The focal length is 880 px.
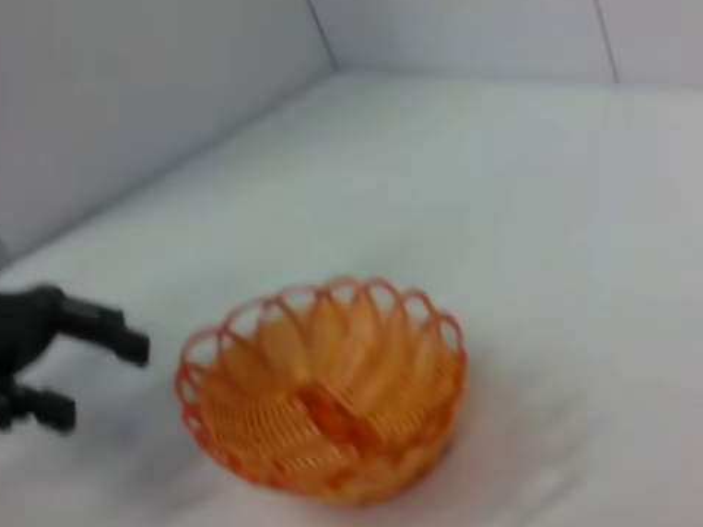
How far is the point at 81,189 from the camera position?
88.4 cm

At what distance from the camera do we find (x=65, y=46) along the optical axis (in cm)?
84.2

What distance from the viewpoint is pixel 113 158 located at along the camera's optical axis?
89.2 centimetres

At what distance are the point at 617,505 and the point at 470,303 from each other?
0.563 feet

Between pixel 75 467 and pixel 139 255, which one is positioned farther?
pixel 139 255

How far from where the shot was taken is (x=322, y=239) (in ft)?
2.061

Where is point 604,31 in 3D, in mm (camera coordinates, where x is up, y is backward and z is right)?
(161, -636, 175)

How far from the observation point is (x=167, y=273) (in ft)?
2.252

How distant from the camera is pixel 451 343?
45.5cm

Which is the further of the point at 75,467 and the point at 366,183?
the point at 366,183

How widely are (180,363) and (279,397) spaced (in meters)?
0.053

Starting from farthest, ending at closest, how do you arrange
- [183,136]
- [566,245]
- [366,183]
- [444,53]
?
[183,136] > [444,53] > [366,183] > [566,245]

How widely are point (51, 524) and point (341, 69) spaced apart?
63.9 centimetres

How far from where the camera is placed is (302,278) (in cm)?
58.9

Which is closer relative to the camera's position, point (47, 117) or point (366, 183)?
point (366, 183)

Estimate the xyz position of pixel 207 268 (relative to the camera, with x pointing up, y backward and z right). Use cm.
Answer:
(-0.4, -66.5, -10.9)

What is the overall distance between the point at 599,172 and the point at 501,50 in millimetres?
222

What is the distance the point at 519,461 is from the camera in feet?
1.214

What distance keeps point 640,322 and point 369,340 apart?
0.129 meters

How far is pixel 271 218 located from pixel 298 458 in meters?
0.322

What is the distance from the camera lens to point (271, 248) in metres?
0.651

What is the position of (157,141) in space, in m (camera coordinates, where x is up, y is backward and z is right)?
(0.126, -0.910, -0.199)

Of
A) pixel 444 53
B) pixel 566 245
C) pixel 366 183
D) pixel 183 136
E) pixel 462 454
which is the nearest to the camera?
pixel 462 454
